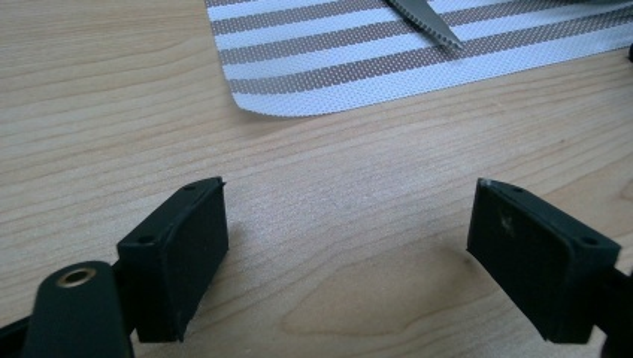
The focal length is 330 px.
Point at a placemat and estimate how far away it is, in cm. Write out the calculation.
Pixel: (320, 55)
Edges: (220, 58), (578, 58)
Apparent span = 578 - 220 = 358 px
Physical span: about 17.0 cm
Distance from the camera = focal length * physical span / apparent span = 330 * 17.0 / 358 = 15.7 cm
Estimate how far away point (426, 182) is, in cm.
11.8
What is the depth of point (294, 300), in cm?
9.6
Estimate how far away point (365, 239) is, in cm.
10.6
